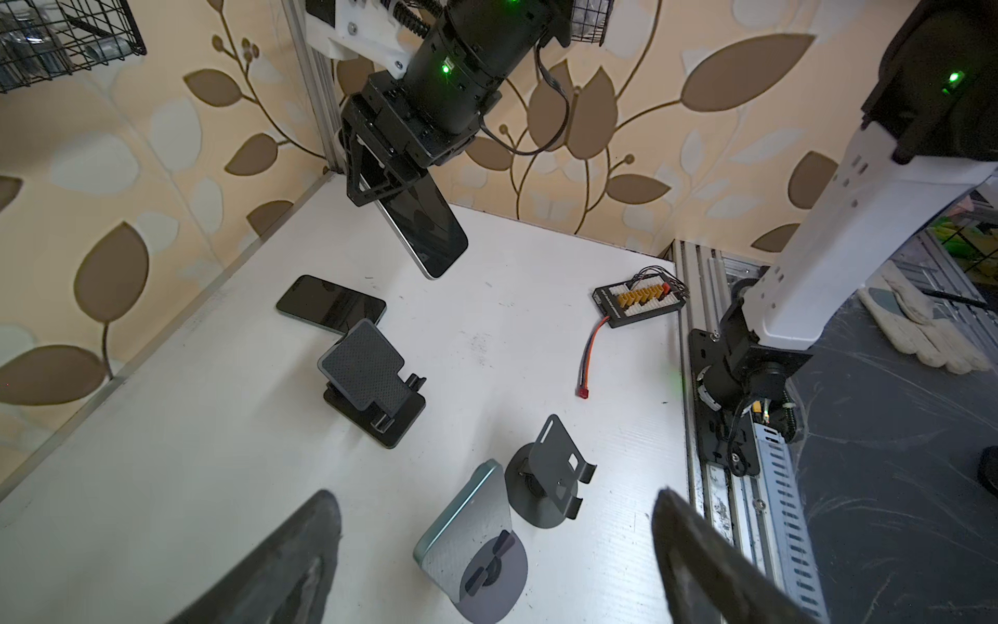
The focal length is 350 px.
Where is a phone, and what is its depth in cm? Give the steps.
Pixel: (320, 302)
Endpoints: (323, 327), (338, 285)
Size in the image = sqrt((338 - 323)^2 + (327 - 285)^2) = 45 px
Physical size ≈ 6.8 cm
Depth = focal length * physical size / size in the image = 350 * 6.8 / 45 = 52.9 cm
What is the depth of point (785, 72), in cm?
47.4
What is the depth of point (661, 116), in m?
0.552
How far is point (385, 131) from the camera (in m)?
0.250
